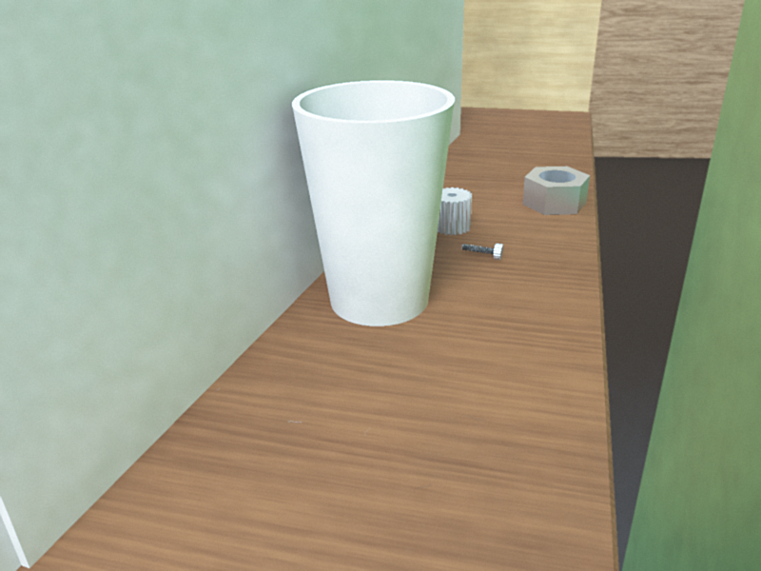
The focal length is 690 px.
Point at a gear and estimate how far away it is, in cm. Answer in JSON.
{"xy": [455, 211], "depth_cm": 43.8}
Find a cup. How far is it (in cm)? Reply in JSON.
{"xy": [376, 191], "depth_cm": 30.9}
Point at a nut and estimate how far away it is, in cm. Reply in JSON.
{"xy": [556, 193], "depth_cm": 46.0}
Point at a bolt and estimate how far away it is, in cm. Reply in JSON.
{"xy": [490, 250], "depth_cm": 41.2}
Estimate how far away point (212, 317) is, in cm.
30.5
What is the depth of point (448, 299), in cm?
37.5
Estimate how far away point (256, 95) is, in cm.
30.9
